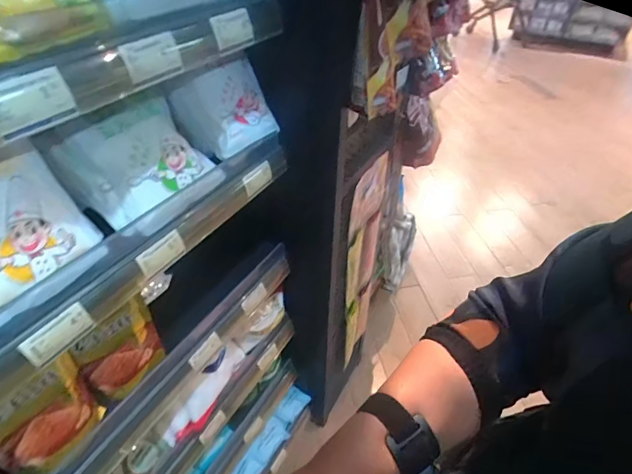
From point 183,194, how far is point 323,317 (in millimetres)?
692

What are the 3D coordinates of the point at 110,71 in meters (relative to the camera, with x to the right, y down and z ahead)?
(-0.191, -0.154, 0.368)

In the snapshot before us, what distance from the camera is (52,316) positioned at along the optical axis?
0.430 metres

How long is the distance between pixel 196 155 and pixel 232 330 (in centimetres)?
42.0

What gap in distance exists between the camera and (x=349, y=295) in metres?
1.030

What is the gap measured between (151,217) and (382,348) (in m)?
1.279

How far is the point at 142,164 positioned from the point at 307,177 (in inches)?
17.56

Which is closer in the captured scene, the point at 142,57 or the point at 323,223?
the point at 142,57

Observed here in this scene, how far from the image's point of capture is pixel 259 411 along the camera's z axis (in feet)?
3.415

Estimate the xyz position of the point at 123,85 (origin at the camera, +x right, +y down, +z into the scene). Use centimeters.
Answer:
(-18.5, -14.5, 37.8)

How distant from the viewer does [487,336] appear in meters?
0.322

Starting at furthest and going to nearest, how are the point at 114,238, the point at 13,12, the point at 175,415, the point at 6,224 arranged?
the point at 175,415, the point at 114,238, the point at 6,224, the point at 13,12

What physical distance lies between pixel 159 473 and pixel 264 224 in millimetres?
544

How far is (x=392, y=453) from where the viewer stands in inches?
10.81

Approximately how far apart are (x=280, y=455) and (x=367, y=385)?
1.394 feet

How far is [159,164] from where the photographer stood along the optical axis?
0.508m

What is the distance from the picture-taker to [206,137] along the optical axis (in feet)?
1.983

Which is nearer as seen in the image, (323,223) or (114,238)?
(114,238)

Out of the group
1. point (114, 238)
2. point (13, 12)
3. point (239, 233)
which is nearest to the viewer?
point (13, 12)

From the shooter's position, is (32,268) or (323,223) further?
(323,223)

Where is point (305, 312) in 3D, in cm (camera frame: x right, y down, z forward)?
(-2.8, 21.1, 110.7)

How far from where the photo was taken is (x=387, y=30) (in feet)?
1.815

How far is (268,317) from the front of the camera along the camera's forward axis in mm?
892
